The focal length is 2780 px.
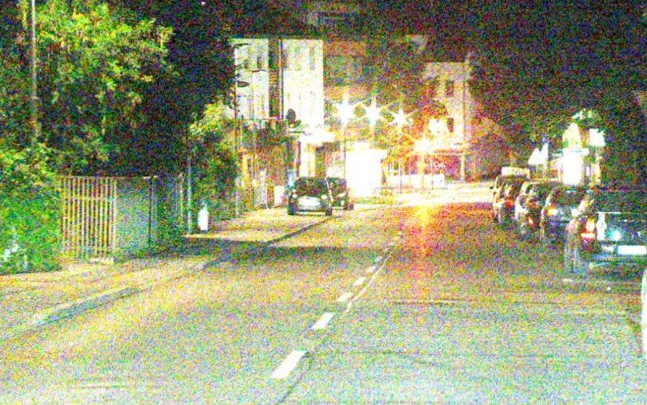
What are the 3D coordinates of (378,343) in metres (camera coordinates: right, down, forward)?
(0.48, 1.22, 24.27)

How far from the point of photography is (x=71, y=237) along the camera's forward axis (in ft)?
144

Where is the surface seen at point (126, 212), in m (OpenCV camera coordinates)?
(-3.43, 0.17, 48.70)

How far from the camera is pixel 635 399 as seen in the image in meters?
18.5

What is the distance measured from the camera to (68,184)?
144 ft

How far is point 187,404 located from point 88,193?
26.5 metres

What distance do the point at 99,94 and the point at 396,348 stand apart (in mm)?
25698

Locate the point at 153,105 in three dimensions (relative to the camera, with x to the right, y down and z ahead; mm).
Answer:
(-3009, -1707, 49519)

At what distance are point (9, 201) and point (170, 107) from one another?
16.4m

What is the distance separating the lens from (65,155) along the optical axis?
44157mm

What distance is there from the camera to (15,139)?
44.2 meters

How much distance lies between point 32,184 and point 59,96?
19.1ft

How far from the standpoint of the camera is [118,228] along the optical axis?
48650 millimetres

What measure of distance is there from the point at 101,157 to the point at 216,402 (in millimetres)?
30975

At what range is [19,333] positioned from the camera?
26.9 m

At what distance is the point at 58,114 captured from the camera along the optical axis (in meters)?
50.3

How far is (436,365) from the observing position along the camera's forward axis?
21.4 m
